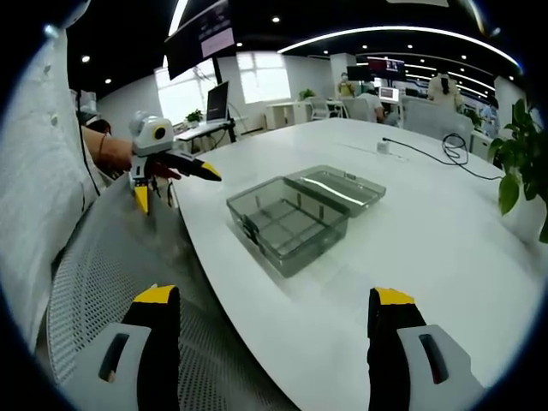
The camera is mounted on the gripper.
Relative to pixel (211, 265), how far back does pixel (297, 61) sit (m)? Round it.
4.3
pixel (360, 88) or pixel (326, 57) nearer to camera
pixel (360, 88)
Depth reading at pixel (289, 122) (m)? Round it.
4.7
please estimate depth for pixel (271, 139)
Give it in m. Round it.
0.8
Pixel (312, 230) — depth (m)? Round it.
0.3
